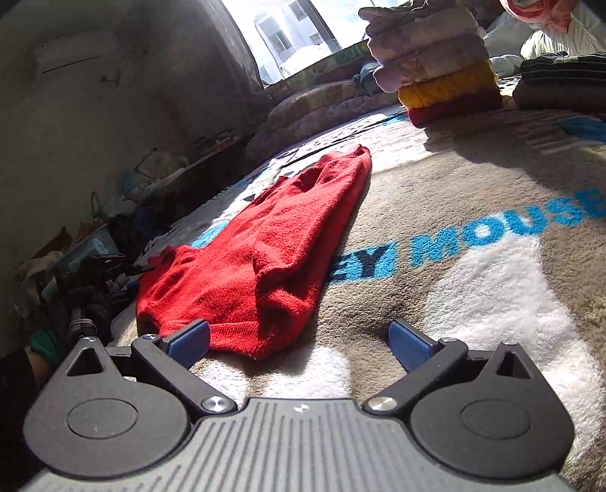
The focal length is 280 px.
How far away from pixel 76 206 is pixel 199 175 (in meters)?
0.902

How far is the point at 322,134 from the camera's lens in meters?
1.255

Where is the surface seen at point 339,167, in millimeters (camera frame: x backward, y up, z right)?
(-370, 121, 54)

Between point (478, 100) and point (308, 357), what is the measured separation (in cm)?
49.8

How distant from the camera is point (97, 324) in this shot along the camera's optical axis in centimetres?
30.9

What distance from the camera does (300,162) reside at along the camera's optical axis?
2.450 feet

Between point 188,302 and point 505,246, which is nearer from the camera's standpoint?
point 505,246

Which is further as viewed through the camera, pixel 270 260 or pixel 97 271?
pixel 97 271

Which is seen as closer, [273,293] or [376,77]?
[273,293]

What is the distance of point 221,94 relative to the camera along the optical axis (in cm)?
190.2

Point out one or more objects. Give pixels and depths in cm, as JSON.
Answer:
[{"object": "blanket", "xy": [473, 303], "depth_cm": 11.8}, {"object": "red sweater", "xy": [265, 257], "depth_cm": 20.6}]

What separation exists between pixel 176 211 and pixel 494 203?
1.706 m

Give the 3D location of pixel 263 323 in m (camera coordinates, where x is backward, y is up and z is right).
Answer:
(-0.179, -0.044, -0.024)

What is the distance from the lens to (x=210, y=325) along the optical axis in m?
0.220

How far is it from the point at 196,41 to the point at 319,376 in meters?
2.472

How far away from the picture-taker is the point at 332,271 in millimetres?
208

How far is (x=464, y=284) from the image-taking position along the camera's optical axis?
0.426 feet

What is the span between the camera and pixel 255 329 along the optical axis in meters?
0.181
